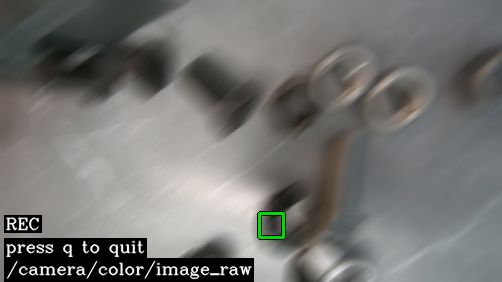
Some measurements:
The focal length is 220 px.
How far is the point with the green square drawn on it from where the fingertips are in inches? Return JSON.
{"estimate_in": 1.6}

